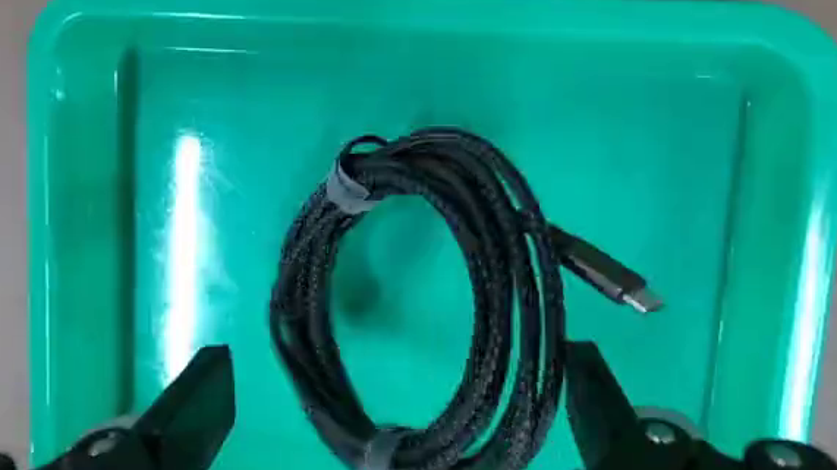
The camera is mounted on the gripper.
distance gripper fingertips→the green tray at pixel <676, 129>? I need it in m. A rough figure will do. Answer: About 0.14 m.
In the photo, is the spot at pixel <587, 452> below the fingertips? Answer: Yes.
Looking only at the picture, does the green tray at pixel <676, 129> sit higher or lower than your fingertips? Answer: Higher.
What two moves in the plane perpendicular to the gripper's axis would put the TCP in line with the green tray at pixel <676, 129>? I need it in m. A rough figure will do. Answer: Right: 0.10 m, up: 0.05 m.
